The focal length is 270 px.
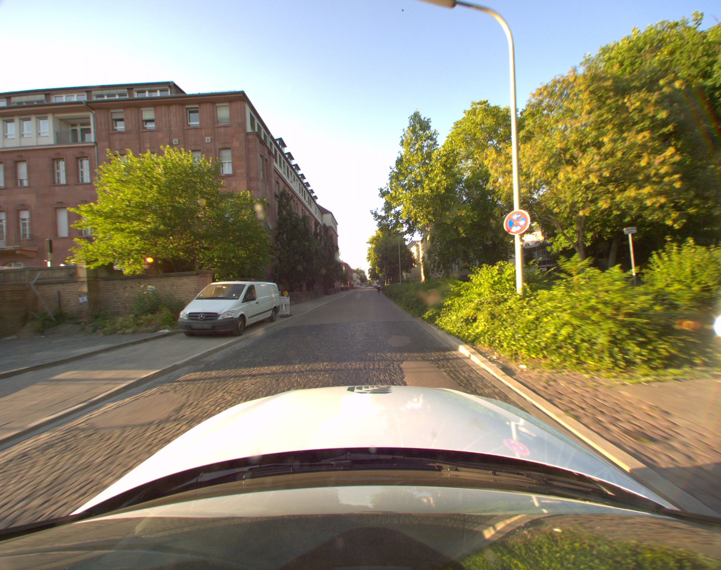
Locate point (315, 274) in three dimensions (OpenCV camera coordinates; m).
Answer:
(-5.93, -1.11, 32.22)

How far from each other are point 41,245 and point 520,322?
36226mm

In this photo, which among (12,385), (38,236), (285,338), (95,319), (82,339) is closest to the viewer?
(12,385)

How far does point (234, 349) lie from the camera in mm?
8042

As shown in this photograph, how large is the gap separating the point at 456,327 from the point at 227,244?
33.7 ft

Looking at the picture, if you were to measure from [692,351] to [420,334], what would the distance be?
5.74 metres

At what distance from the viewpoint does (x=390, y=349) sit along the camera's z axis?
680 centimetres

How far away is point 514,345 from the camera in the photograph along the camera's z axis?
528 centimetres

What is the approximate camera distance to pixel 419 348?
6.90m

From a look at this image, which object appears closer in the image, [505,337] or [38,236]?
[505,337]

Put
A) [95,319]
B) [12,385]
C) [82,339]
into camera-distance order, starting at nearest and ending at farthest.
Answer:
1. [12,385]
2. [82,339]
3. [95,319]

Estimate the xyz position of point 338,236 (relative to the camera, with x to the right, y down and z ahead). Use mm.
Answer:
(-7089, -12071, 71244)

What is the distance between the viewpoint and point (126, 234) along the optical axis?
35.9ft

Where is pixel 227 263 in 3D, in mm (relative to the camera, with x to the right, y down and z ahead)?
(-6236, -866, 12181)

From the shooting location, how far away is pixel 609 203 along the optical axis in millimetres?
10248

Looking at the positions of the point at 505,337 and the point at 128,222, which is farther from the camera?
the point at 128,222

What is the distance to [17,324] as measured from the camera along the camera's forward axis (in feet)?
36.1

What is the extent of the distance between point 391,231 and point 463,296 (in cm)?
1413

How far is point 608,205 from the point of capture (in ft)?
32.3

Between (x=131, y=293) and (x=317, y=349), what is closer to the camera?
(x=317, y=349)

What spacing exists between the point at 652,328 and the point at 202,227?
14522 mm

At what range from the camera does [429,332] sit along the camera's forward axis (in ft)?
29.4

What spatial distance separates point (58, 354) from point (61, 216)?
2493 cm
